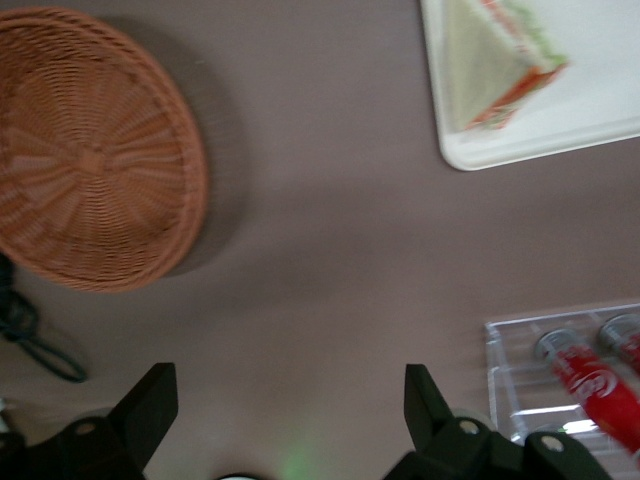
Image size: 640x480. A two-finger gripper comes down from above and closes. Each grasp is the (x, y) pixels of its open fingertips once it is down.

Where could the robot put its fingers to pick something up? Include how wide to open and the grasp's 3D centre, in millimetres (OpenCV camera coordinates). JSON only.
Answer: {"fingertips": [[501, 415], [526, 411]], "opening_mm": 34, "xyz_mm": [259, 228, 521]}

